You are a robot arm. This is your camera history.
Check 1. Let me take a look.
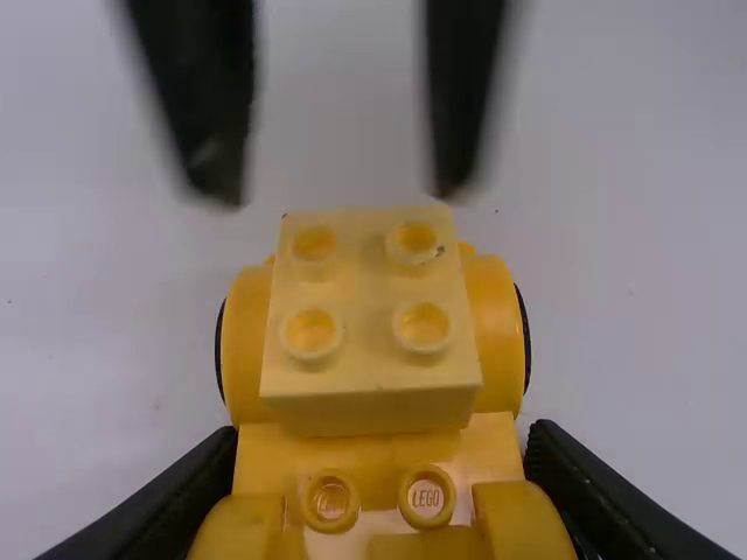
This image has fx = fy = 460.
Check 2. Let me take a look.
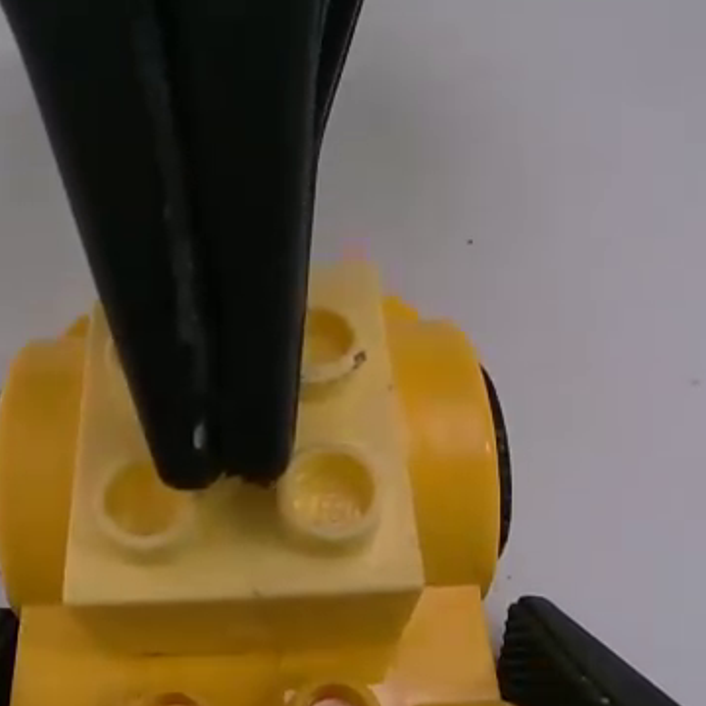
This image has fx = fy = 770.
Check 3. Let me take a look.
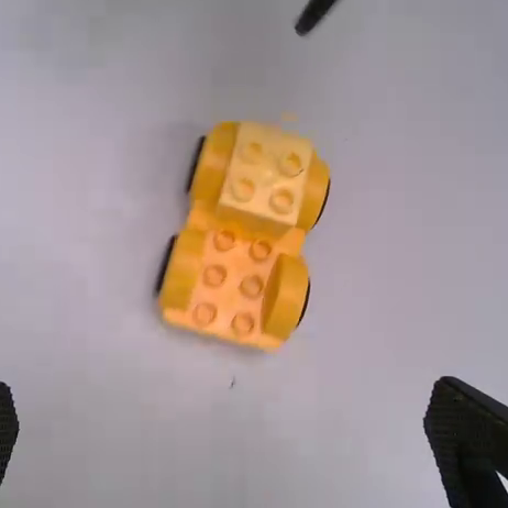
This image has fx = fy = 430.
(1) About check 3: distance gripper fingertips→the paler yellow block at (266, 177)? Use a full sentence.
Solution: From the fingertips, the distance to the paler yellow block at (266, 177) comes to 3.7 in.
